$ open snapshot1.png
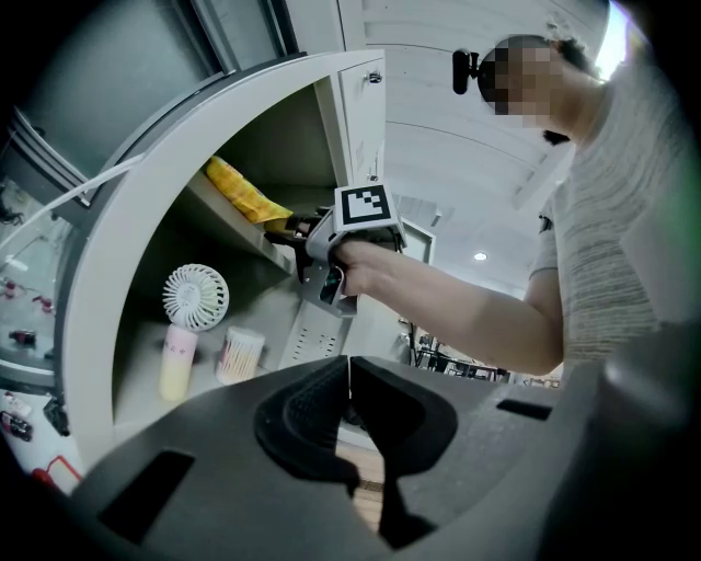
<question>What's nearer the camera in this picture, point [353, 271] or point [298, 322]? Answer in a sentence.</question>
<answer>It's point [353, 271].</answer>
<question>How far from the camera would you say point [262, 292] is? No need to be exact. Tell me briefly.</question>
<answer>331 millimeters.</answer>
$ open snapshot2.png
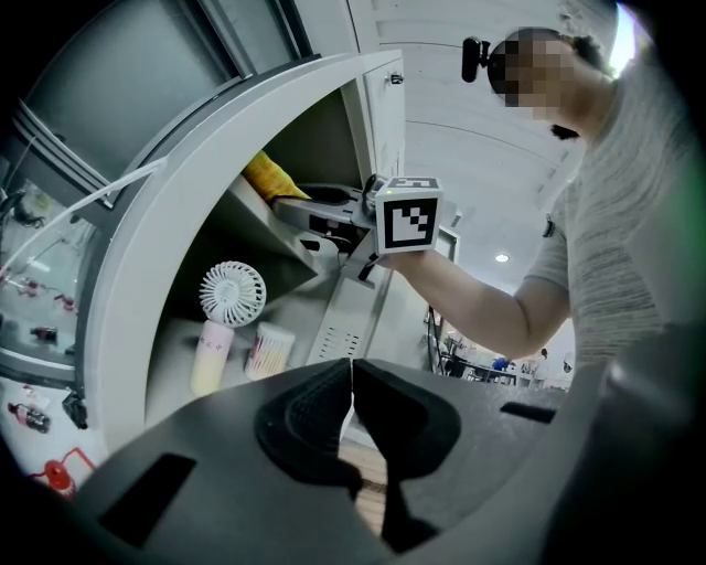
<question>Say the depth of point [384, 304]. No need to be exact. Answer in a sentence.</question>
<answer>The depth is 324 millimeters.</answer>
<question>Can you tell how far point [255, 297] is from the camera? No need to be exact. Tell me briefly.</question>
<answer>146 millimeters or so.</answer>
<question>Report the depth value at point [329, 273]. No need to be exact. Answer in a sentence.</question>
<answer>The camera is 348 millimeters from point [329, 273].</answer>
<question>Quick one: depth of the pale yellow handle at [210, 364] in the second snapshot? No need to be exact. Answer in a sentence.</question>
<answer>It's roughly 112 millimeters from the lens.</answer>
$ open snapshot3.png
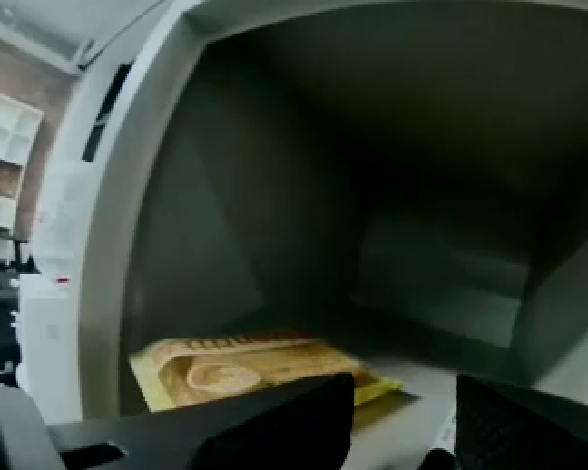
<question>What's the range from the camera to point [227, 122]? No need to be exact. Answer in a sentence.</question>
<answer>Point [227, 122] sits about 233 millimeters away.</answer>
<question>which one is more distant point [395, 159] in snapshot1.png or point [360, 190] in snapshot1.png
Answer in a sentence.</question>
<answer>Point [395, 159] in snapshot1.png is further.</answer>
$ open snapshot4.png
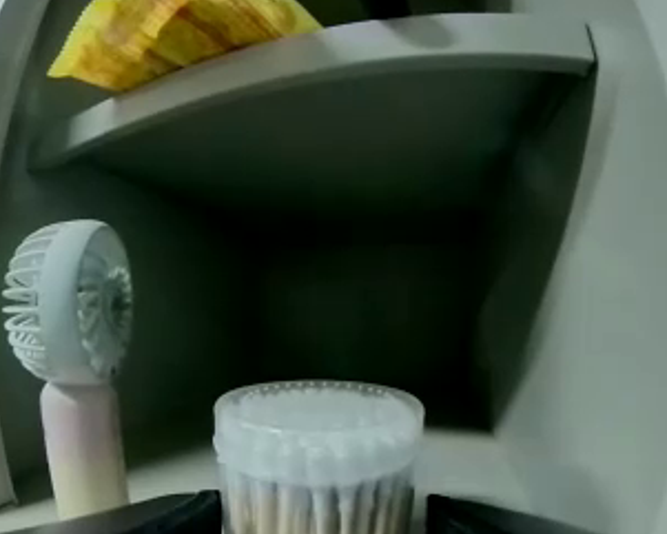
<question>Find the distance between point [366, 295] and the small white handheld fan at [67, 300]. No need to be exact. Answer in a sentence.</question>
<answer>The distance is about 404 millimeters.</answer>
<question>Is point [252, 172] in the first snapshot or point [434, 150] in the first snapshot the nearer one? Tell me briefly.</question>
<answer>Point [252, 172] in the first snapshot.</answer>
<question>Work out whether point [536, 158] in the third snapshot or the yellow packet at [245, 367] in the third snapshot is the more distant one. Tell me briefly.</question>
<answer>Probably point [536, 158] in the third snapshot.</answer>
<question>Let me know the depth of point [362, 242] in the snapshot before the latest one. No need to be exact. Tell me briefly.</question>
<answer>Approximately 481 millimeters.</answer>
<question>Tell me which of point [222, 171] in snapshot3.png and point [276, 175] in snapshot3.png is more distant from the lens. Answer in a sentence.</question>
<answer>My answer is point [276, 175] in snapshot3.png.</answer>
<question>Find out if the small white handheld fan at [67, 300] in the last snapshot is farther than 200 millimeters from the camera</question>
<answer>no</answer>
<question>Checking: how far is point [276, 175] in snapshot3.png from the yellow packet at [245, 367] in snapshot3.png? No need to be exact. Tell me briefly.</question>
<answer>About 193 millimeters, straight-line.</answer>
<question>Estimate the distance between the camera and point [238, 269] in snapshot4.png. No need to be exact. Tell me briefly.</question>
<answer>Estimated at 432 millimeters.</answer>
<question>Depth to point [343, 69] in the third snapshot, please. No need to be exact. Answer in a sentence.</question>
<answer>The depth is 194 millimeters.</answer>
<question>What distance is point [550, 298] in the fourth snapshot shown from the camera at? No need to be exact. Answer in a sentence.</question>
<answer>Its depth is about 159 millimeters.</answer>
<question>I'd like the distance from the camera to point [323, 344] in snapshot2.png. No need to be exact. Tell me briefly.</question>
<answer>About 301 millimeters.</answer>
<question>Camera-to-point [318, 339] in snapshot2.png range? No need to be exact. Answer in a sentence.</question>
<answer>The depth is 302 millimeters.</answer>
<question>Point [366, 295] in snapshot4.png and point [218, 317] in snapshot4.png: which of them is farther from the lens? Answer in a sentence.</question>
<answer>My answer is point [366, 295] in snapshot4.png.</answer>
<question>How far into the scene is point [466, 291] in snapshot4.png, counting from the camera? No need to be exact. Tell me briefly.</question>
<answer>423 millimeters from the camera.</answer>
